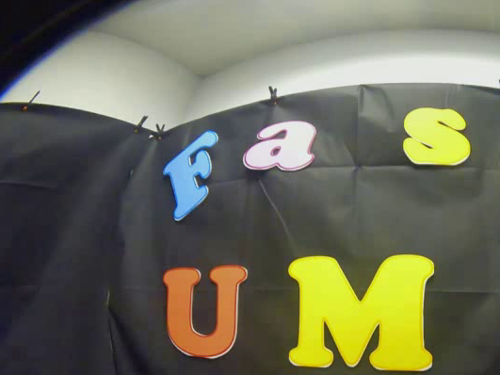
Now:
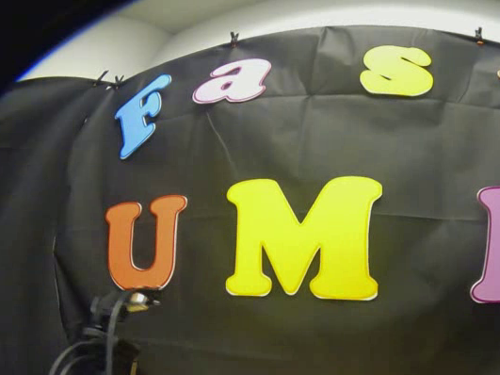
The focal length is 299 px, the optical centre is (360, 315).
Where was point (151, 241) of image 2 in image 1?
[211, 309]
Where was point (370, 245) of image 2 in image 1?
[425, 320]
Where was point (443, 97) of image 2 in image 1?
[481, 164]
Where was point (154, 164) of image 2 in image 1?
[210, 229]
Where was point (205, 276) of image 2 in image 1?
[268, 346]
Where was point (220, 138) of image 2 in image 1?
[276, 209]
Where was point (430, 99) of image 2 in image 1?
[470, 167]
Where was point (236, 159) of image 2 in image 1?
[294, 233]
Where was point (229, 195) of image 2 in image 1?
[290, 271]
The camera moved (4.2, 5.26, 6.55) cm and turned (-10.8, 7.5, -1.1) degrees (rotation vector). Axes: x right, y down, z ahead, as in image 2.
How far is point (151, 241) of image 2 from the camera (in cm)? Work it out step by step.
Same point in image 1: (211, 309)
Lens distortion: too large to triangulate
Depth by eye ≈ 63.6 cm
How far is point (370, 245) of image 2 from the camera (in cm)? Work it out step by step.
Same point in image 1: (425, 320)
Lens distortion: too large to triangulate
Depth by eye ≈ 64.2 cm
